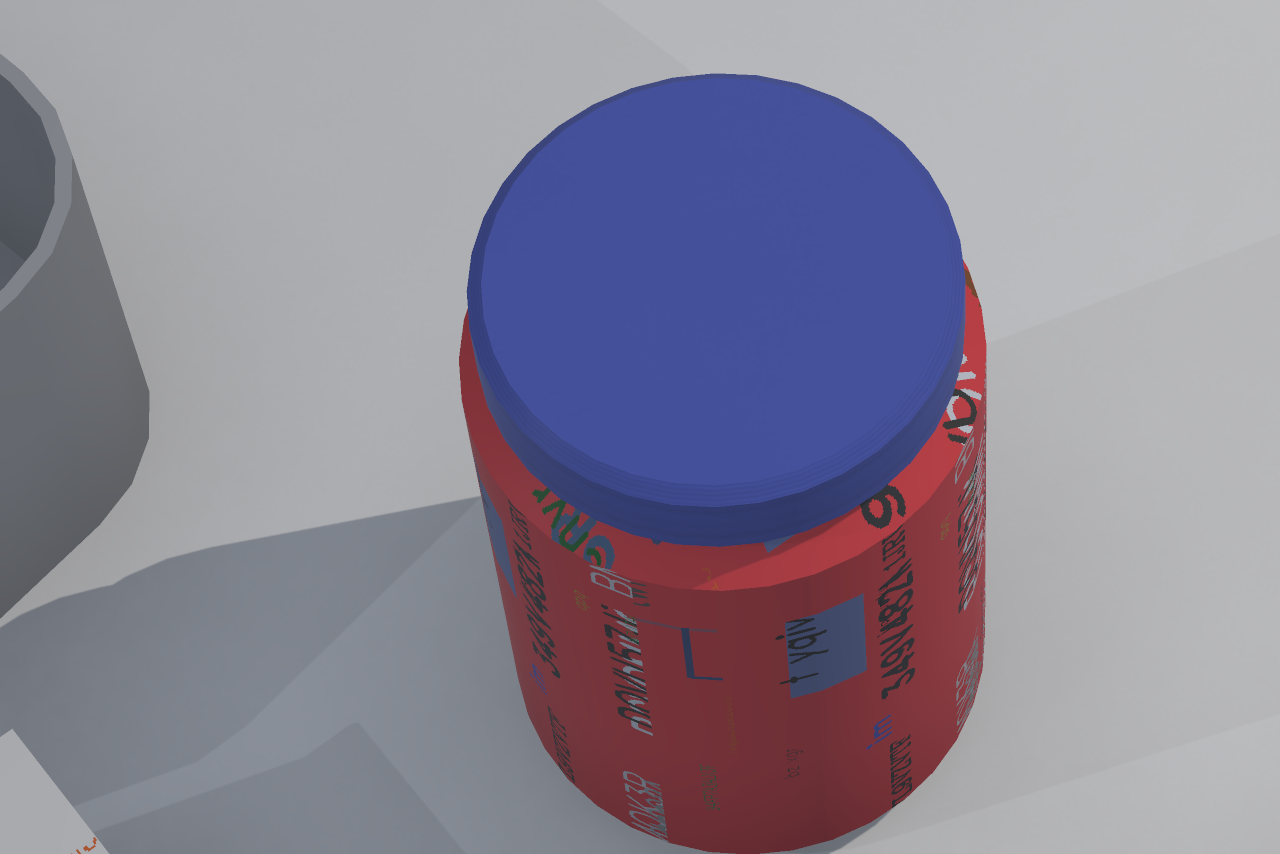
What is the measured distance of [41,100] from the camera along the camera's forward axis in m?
0.661

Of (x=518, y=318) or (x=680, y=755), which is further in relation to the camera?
(x=680, y=755)

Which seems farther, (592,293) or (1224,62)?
(1224,62)

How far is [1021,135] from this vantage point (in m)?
0.730

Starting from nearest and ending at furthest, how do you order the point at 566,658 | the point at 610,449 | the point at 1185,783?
1. the point at 610,449
2. the point at 566,658
3. the point at 1185,783

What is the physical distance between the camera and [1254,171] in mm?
725

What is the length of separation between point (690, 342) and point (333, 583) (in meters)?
0.129

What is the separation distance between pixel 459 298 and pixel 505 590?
0.298 feet

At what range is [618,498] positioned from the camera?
0.583 metres

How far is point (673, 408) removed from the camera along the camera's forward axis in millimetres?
584

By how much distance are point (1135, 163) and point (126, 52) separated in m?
0.161

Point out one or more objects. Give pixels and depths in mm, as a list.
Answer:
- jar [732, 458]: 580 mm

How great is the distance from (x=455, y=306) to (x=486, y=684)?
6.5 cm

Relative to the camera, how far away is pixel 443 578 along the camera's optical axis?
0.700m

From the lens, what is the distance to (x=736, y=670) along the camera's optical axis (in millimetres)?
615

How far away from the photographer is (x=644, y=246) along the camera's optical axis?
23.44 inches

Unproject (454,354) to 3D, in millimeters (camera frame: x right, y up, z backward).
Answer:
(-28, 11, -718)

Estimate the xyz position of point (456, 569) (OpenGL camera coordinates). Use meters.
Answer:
(-0.027, -0.021, -0.701)
